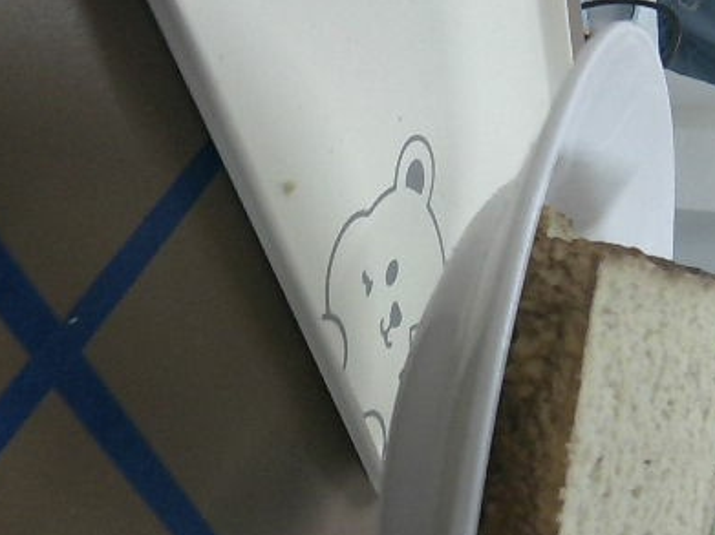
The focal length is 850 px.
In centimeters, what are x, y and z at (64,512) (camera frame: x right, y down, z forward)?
(-6.7, 5.6, 19.7)

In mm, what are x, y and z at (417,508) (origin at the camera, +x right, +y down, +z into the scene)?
(10, 42, 148)

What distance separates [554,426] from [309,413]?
0.155 meters

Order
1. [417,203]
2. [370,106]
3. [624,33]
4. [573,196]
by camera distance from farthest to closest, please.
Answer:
[417,203], [370,106], [573,196], [624,33]

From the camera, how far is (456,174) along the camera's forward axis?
373mm

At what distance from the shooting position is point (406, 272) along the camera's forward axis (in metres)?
0.338

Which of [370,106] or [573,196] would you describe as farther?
[370,106]

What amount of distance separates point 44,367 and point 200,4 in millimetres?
96

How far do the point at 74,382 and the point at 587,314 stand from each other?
116 millimetres

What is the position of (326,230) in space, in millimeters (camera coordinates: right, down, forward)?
(-10, -12, 280)

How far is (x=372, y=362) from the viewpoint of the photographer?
32.1 cm

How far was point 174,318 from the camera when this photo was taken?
222mm

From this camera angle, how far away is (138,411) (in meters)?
0.214

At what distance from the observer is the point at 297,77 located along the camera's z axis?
0.254 meters

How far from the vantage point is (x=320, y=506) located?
11.93 inches

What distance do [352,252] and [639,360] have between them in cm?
15.3

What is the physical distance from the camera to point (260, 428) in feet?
0.866

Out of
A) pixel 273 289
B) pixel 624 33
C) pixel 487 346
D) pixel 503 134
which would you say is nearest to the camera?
pixel 487 346

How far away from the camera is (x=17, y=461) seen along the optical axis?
18.3cm

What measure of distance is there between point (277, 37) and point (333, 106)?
0.038m

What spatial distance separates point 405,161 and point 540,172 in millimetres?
173

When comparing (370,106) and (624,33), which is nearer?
(624,33)

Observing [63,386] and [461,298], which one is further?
[63,386]
